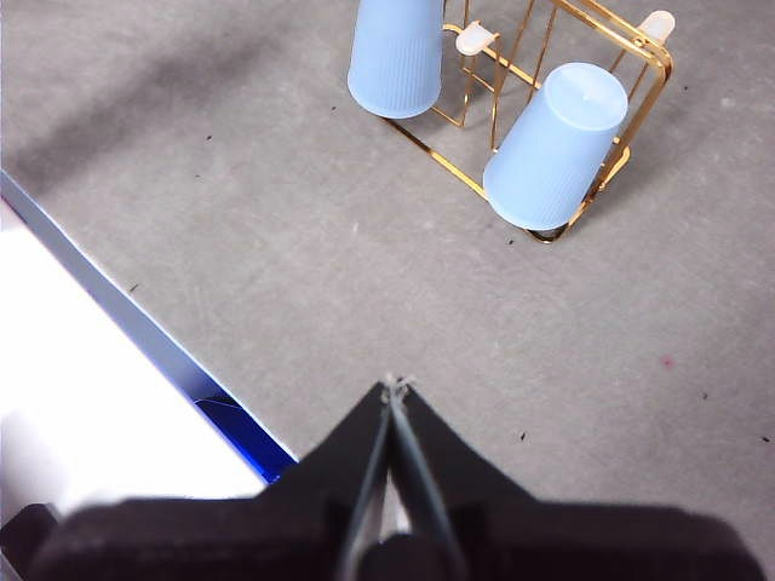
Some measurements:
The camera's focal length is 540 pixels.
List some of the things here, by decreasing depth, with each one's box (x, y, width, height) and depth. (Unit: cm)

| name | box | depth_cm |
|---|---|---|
| light blue plastic cup | [348, 0, 95, 119] | 41.8 |
| light blue plastic cup | [483, 63, 144, 168] | 36.6 |
| gold wire rack | [385, 0, 288, 243] | 33.7 |

